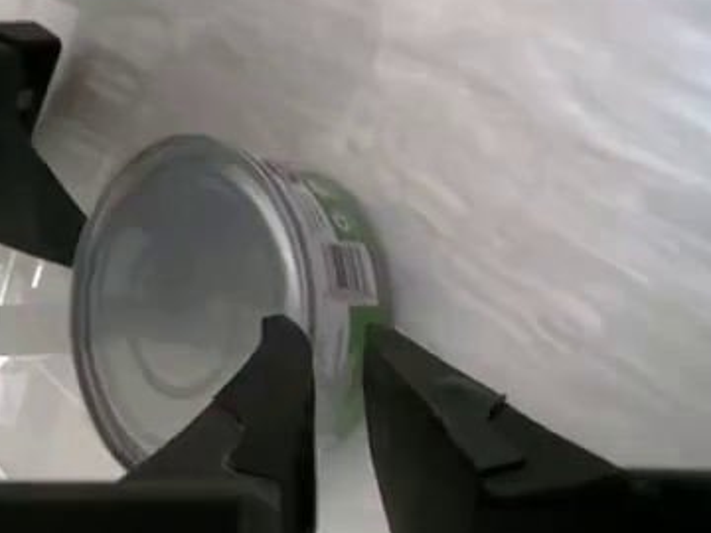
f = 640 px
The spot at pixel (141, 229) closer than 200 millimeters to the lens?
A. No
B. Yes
B
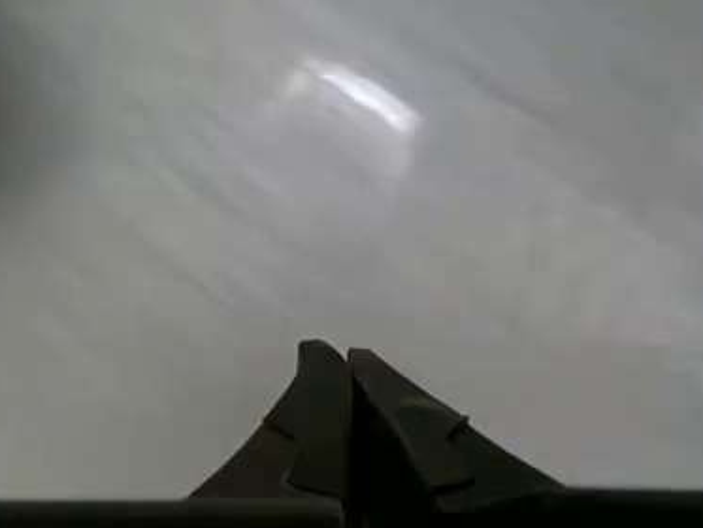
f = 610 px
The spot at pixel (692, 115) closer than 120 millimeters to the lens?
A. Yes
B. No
B
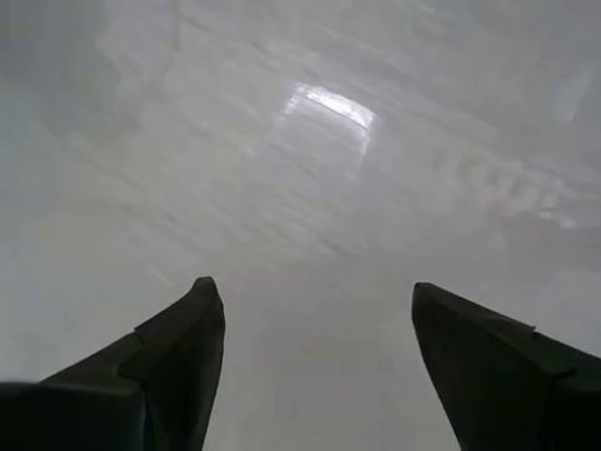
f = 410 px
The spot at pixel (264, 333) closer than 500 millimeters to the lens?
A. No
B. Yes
B
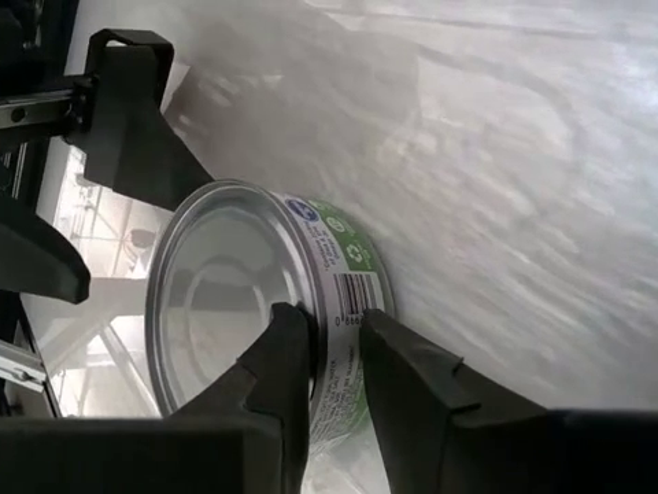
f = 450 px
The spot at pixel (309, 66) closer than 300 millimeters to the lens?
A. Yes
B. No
A
